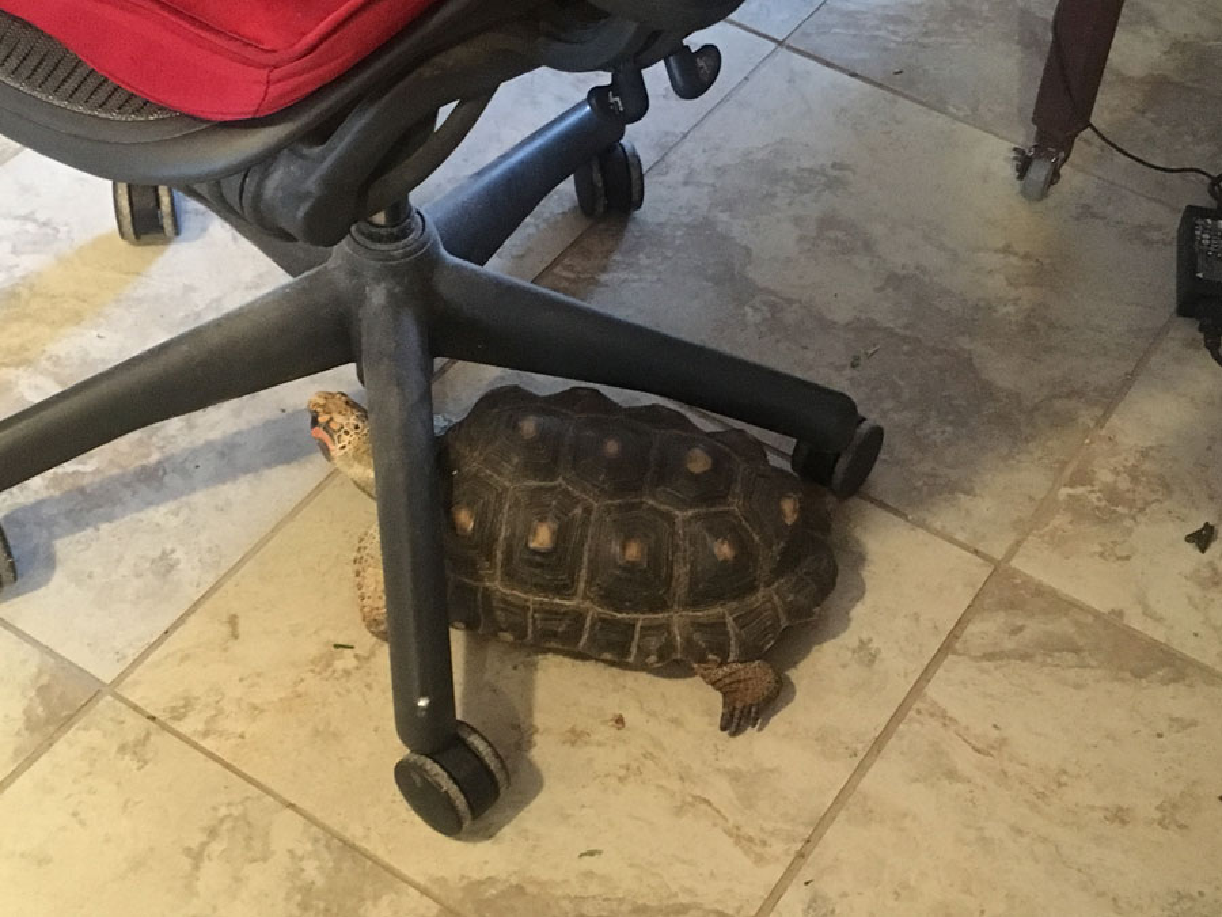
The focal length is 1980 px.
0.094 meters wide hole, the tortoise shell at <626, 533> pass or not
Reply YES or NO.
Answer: NO
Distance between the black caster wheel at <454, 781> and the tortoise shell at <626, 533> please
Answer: About 20.2 centimeters, straight-line.
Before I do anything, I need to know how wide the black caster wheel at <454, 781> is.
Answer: About 6.5 centimeters across.
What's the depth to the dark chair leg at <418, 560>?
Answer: About 126.2 centimeters from the camera.
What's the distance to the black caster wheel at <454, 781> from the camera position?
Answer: About 125.9 centimeters from the camera.
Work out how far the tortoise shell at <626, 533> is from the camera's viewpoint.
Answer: Estimated at 132.5 centimeters.
